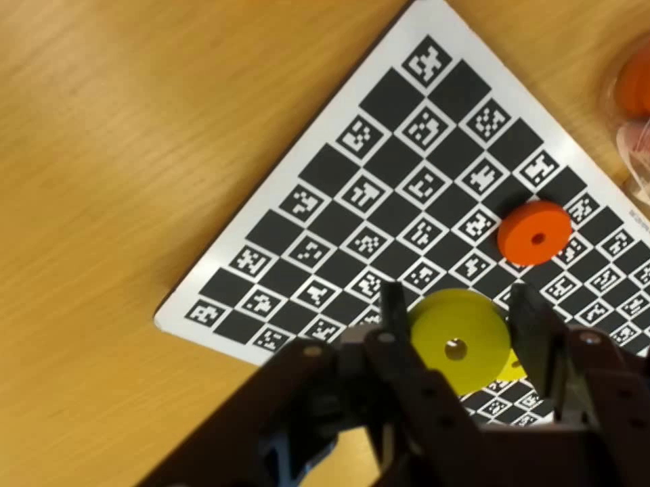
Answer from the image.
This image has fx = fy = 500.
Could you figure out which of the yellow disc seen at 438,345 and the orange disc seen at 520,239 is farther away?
orange disc
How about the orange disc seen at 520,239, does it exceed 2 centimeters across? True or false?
True.
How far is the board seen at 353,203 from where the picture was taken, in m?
0.226
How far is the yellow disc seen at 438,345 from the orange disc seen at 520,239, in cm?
10.8
